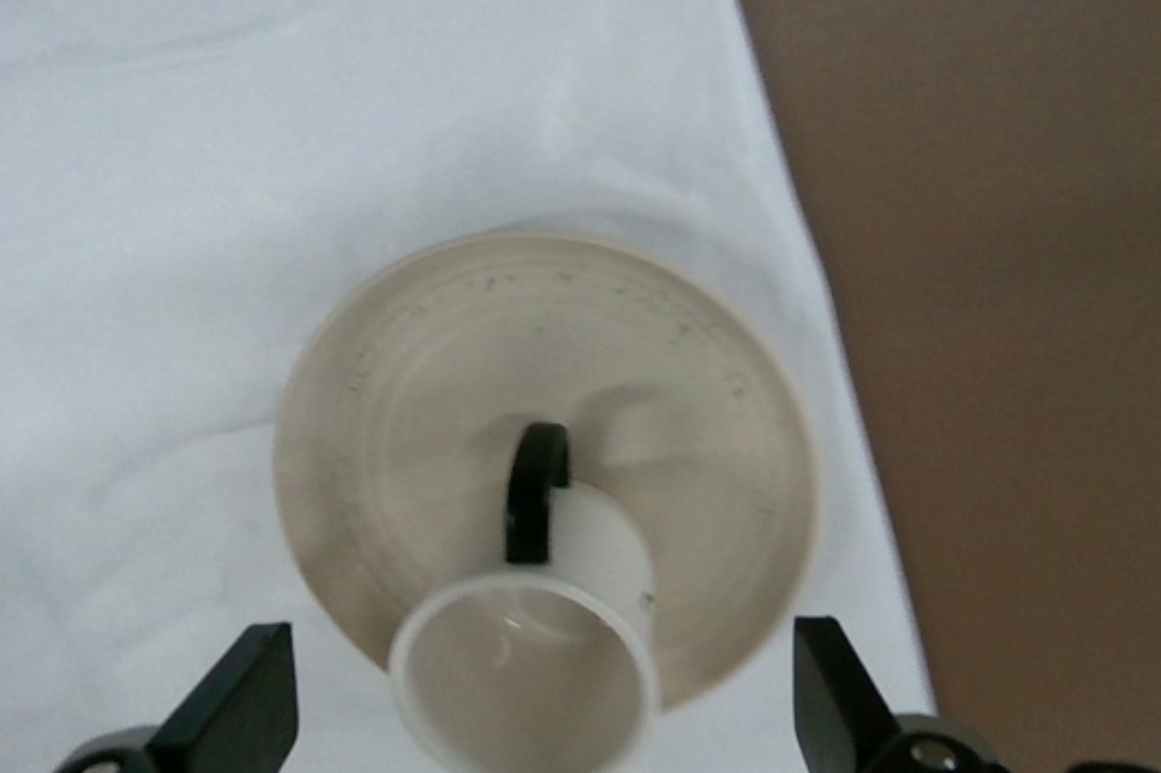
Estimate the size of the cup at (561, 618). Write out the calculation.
Actual size ≈ 11.5 cm
Opposite edges: (463, 771), (627, 516)
Apparent size = sqrt((627 - 463)^2 + (771 - 516)^2) = 303 px
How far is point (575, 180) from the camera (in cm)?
33.5
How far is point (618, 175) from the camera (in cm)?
33.2
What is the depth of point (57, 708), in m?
0.44
